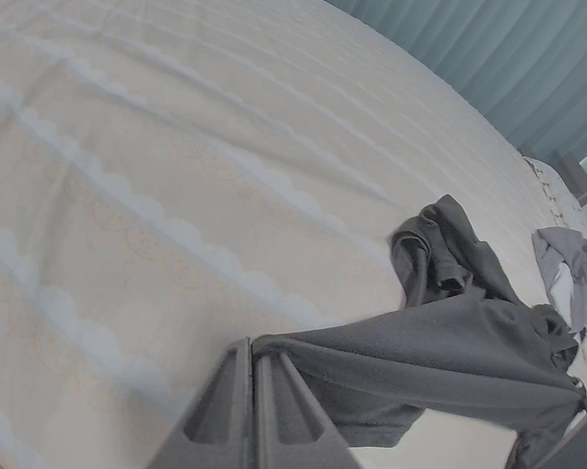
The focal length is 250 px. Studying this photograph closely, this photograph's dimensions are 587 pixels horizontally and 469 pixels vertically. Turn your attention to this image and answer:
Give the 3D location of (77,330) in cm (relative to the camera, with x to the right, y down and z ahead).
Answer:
(-10.4, 5.0, 9.1)

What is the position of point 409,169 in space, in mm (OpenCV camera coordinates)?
(146, -78, 296)

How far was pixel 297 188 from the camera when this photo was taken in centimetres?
19.5

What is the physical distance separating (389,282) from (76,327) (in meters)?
0.21

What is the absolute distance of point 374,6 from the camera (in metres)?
1.02

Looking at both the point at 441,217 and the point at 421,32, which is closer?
the point at 441,217

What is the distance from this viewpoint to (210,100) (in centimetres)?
20.2

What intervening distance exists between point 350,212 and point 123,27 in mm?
351

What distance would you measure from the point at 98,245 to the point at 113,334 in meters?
0.05

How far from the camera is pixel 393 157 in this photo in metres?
0.29

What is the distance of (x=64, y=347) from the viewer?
0.278ft

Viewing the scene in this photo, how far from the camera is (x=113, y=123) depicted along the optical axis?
14.7cm

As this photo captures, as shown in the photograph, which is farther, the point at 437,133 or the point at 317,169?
the point at 437,133

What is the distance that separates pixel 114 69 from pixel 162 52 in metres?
0.06

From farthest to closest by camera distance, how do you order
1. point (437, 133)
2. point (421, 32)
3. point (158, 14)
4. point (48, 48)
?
1. point (421, 32)
2. point (437, 133)
3. point (158, 14)
4. point (48, 48)

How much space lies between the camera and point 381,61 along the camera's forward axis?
0.55 m

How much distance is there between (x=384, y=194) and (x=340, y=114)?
11.9cm

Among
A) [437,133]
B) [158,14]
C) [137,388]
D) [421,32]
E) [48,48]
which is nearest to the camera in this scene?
[137,388]

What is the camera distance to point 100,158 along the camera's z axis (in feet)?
0.43

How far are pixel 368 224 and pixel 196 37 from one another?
31.1 cm

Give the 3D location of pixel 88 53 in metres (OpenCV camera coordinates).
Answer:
(-0.204, -0.187, 0.163)

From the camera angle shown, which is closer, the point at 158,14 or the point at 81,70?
the point at 81,70

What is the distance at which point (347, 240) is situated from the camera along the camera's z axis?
7.59 inches
